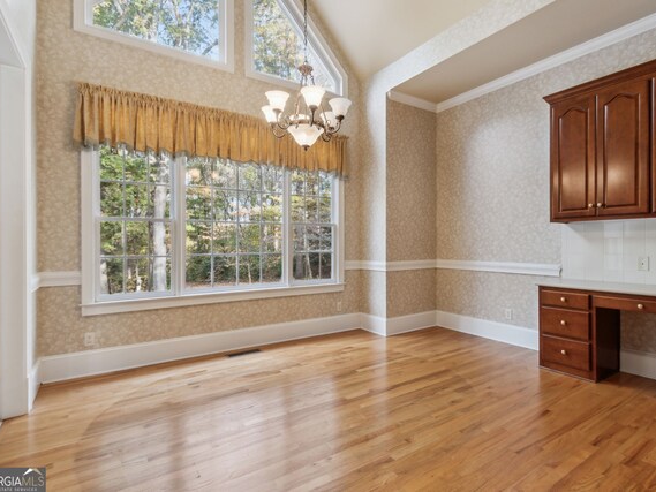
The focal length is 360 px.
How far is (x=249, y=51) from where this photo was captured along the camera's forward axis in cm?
424

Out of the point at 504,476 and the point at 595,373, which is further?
the point at 595,373

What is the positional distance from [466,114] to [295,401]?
414 centimetres

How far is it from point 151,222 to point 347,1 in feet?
11.4

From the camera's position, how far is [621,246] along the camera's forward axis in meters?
3.29

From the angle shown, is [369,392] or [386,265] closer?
[369,392]

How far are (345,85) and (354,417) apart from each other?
420cm

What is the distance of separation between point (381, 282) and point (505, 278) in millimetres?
1541

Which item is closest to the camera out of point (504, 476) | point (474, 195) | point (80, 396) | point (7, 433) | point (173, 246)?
point (504, 476)

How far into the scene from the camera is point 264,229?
4.44 metres

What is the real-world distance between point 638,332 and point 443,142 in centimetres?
321

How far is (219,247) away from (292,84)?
7.25ft

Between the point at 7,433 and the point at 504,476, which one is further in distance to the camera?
the point at 7,433

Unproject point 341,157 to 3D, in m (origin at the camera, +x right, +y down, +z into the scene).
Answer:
(0.19, -1.19, 4.84)

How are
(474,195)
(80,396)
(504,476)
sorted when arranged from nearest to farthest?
(504,476), (80,396), (474,195)

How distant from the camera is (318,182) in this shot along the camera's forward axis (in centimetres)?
486

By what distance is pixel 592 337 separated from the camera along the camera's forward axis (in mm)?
3056

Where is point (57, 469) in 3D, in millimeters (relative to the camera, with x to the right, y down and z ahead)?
(-1471, 1217, 2020)

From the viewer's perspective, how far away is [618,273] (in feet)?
10.9

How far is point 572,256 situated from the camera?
3.65m

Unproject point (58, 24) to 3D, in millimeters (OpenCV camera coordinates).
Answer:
(-2390, -1965, 3295)

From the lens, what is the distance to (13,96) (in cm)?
264

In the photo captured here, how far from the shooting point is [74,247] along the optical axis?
133 inches
